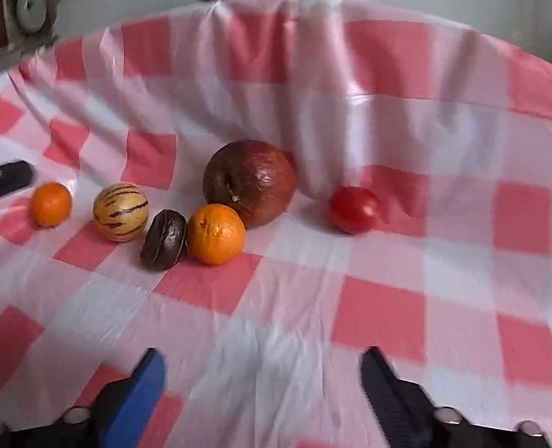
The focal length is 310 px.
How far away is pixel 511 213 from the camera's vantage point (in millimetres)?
194

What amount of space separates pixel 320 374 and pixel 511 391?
0.118m

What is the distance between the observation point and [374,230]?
9.34 inches

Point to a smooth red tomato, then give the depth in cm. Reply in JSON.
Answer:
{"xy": [355, 208], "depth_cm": 22.1}

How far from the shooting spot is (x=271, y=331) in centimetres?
16.2

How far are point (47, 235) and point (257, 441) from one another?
0.841 feet

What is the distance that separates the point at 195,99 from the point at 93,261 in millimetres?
153

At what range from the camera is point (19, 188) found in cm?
13.1

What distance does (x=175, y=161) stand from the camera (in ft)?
0.911

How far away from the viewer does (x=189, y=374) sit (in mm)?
139

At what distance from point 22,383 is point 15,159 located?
249 millimetres

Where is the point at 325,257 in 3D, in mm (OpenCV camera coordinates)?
(34, 23, 212)

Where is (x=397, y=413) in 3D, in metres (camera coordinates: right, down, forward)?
(0.035, 0.051, 0.071)

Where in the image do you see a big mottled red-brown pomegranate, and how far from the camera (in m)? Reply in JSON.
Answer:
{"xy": [249, 181], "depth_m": 0.205}

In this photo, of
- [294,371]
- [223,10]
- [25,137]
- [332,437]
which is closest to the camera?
[332,437]

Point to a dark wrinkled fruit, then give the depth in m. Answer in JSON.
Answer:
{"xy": [163, 239], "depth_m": 0.186}

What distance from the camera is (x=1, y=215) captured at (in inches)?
9.01

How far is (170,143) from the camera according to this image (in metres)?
0.272

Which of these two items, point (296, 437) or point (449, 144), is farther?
point (449, 144)
